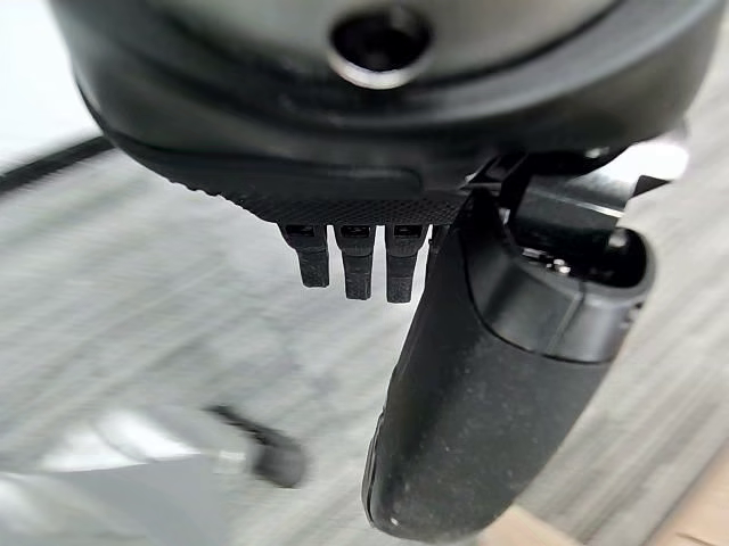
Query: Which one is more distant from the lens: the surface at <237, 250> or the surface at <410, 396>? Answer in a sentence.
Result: Of the pair the surface at <237, 250> and the surface at <410, 396>, the one farther out is the surface at <237, 250>.
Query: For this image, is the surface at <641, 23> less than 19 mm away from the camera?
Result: No.
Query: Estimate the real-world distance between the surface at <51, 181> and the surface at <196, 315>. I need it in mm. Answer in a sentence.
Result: The surface at <196, 315> lies at a distance from the surface at <51, 181> of about 299 mm.
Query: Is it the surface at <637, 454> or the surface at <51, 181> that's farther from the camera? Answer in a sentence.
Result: Of the surface at <637, 454> and the surface at <51, 181>, the camera is farther from the surface at <637, 454>.
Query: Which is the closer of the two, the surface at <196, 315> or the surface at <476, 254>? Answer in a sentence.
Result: Between the surface at <196, 315> and the surface at <476, 254>, the one closer to the camera is the surface at <476, 254>.
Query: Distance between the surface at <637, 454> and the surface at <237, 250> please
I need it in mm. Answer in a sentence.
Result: distance from the surface at <637, 454> to the surface at <237, 250> is roughly 948 mm
